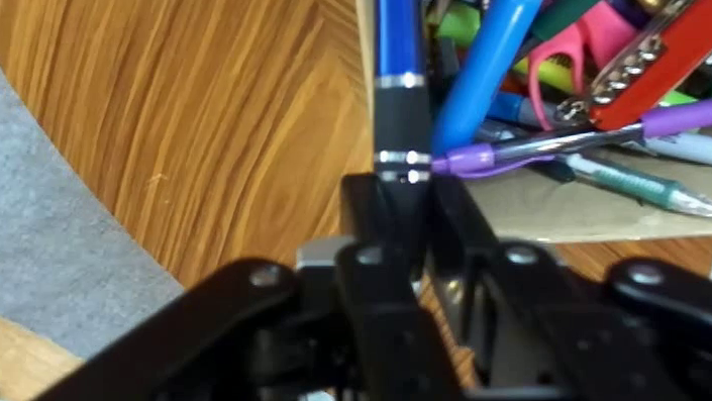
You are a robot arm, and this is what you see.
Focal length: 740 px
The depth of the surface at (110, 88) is 385 millimeters.
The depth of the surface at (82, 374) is 95 millimeters.
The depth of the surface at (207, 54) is 371 millimeters.
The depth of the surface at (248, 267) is 120 millimeters.
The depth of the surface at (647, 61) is 282 millimeters.
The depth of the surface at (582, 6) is 276 millimeters.
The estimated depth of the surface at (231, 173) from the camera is 418 millimeters.
